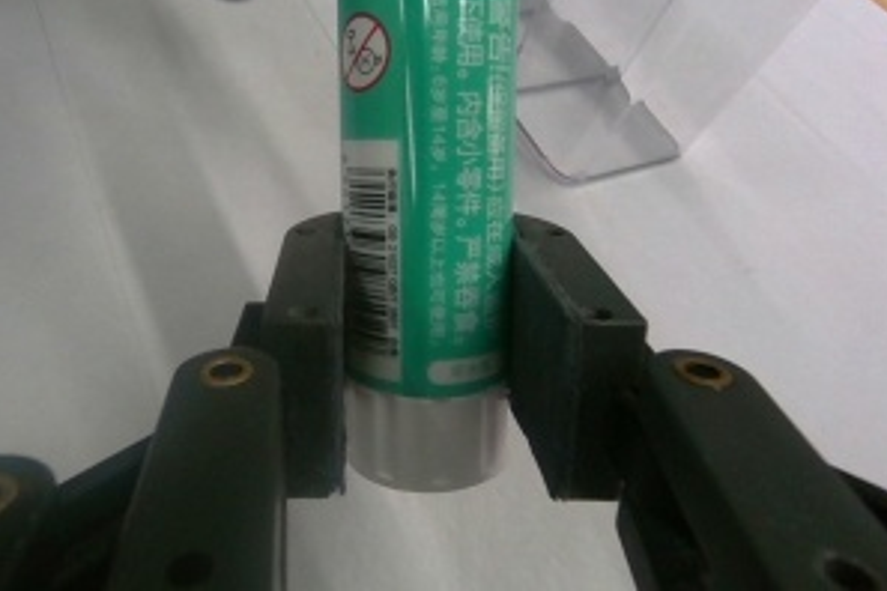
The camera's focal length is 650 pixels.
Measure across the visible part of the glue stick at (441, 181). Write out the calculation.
Real size ≈ 2.1 cm
Opposite edges: (345, 184), (512, 180)
Apparent size = √((512 - 345)² + (184 - 180)²) = 167 px
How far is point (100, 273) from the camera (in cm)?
16.3
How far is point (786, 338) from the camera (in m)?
0.193
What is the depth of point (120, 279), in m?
0.163
